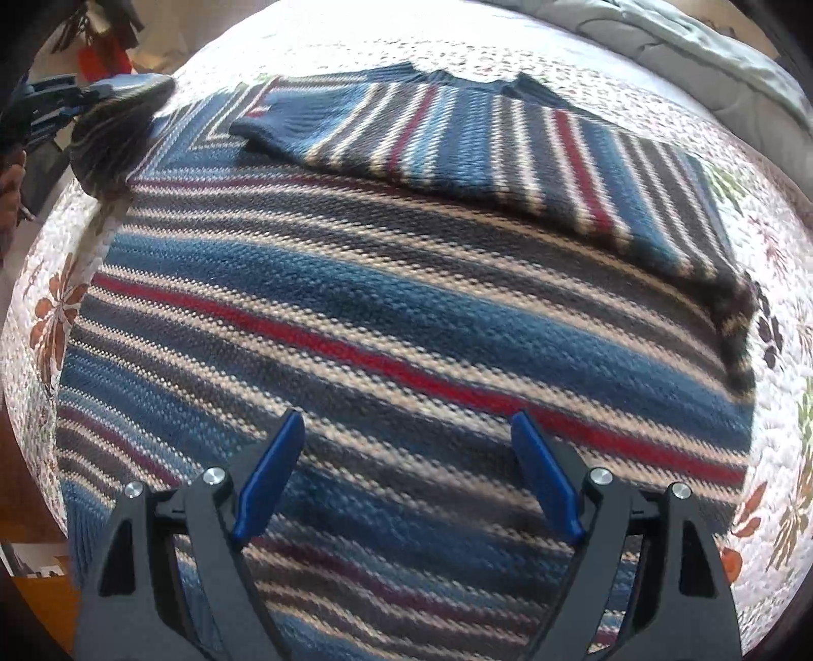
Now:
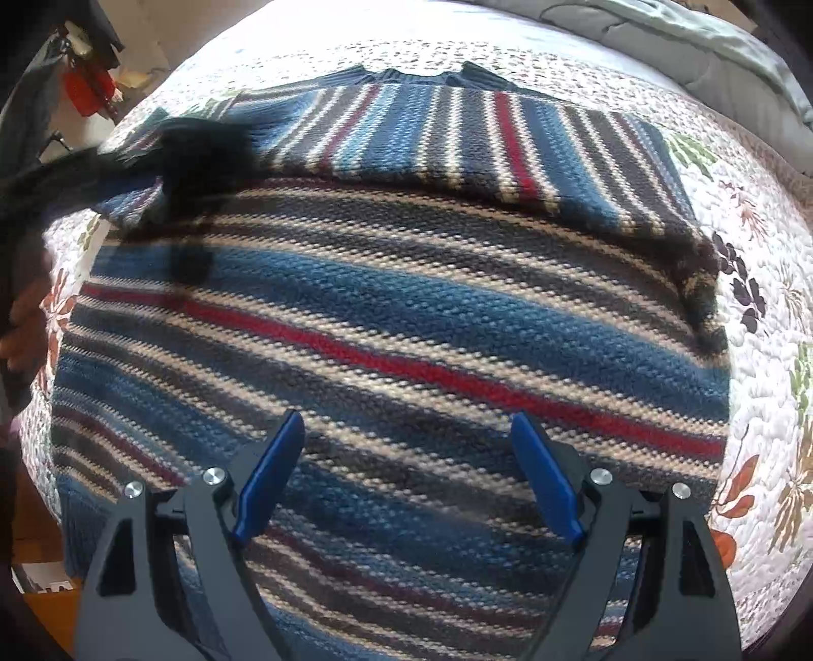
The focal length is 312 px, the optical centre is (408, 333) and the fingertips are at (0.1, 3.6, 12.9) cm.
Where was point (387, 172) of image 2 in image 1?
[466, 187]
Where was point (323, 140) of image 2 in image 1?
[386, 140]
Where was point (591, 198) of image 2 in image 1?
[655, 237]
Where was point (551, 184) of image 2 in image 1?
[622, 219]
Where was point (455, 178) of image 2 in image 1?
[536, 203]
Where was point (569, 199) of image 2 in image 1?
[639, 237]
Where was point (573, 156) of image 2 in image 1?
[634, 189]
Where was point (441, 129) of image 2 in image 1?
[510, 145]
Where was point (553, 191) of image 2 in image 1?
[625, 228]
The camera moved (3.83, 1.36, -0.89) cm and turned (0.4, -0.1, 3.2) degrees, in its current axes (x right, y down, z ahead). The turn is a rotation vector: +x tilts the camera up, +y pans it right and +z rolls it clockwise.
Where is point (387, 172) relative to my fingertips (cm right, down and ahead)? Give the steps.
Same point in image 1: (466, 187)
Lens distortion: too large to triangulate
Estimated depth ≈ 16.4 cm
Right of the camera ≈ -1.2 cm
Down from the camera ≈ -9.4 cm
From the fingertips = (right, down, depth) - fingertips = (-1.2, -9.4, 16.4) - (0.1, 3.6, 12.9) = (-1.3, -13.0, 3.5) cm
If I closed now, would that point be between the fingertips? no
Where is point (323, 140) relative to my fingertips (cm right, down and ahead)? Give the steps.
Same point in image 1: (386, 140)
Lens distortion: too large to triangulate
Estimated depth ≈ 17.8 cm
Right of the camera ≈ -5.8 cm
Down from the camera ≈ -13.3 cm
From the fingertips = (right, down, depth) - fingertips = (-5.8, -13.3, 17.8) - (0.1, 3.6, 12.9) = (-5.9, -16.9, 4.9) cm
If I closed now, would that point be between the fingertips? no
